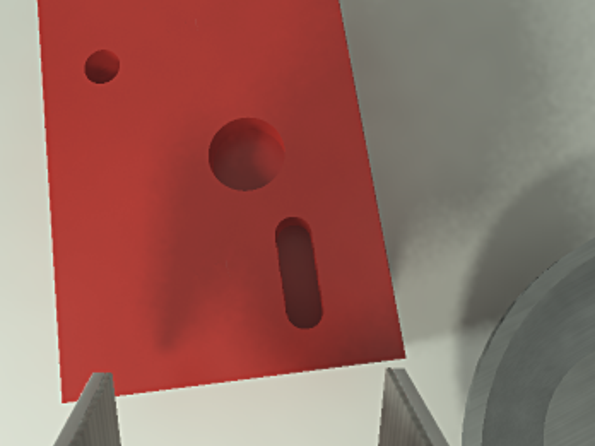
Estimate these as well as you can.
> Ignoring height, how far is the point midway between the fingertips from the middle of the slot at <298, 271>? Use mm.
39 millimeters
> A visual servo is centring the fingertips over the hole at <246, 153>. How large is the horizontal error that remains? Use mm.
76 millimeters
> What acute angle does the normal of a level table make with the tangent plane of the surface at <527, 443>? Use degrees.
59 deg
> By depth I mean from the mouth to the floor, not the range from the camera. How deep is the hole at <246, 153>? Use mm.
9 millimeters
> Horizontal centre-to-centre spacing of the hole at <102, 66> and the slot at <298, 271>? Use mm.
98 millimeters
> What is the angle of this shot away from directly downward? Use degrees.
13 deg
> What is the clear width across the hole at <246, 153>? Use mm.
25 millimeters
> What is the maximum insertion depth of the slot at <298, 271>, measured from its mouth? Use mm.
12 millimeters
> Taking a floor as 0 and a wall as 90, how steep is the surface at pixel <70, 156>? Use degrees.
0 deg
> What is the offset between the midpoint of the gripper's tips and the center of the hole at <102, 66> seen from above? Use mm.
122 millimeters
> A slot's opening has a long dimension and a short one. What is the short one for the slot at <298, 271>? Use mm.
11 millimeters
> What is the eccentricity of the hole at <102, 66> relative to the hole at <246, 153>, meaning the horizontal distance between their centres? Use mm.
60 millimeters
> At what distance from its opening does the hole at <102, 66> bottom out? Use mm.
10 millimeters
